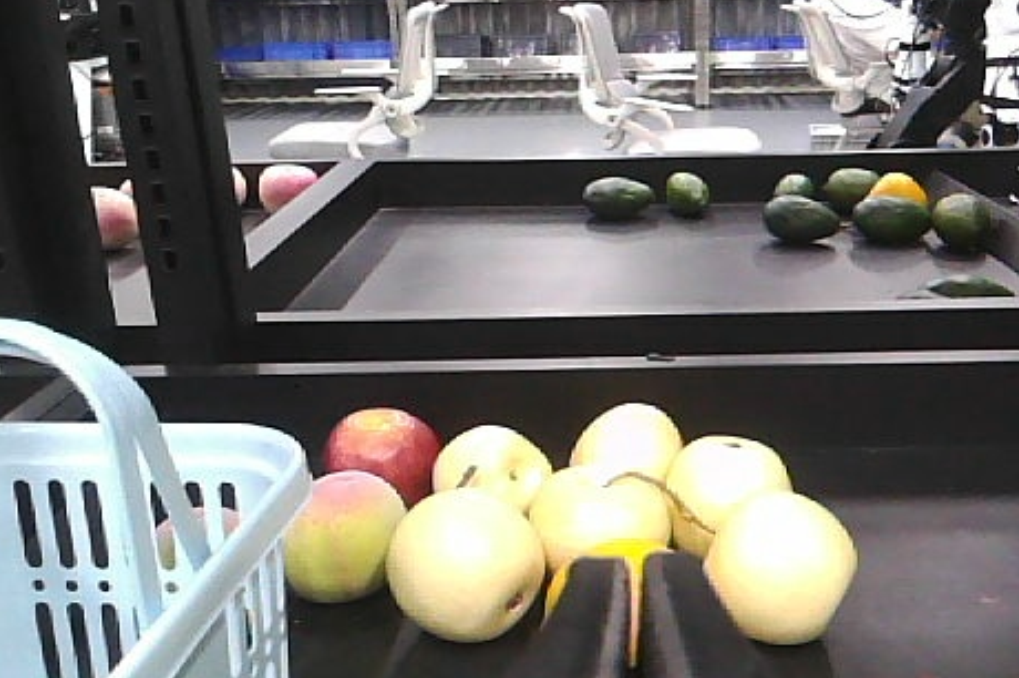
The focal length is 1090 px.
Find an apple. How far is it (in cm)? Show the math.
Location: (466, 561)
Edge pixels: (410, 511), (518, 619)
Size in the image = √((518 − 410)² + (619 − 511)²) = 153 px
Real size ≈ 8.4 cm
Depth = focal length × real size / size in the image = 1090 × 8.4 / 153 = 59.8 cm
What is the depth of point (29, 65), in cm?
81.3
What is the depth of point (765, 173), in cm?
156.6
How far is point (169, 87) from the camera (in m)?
0.776
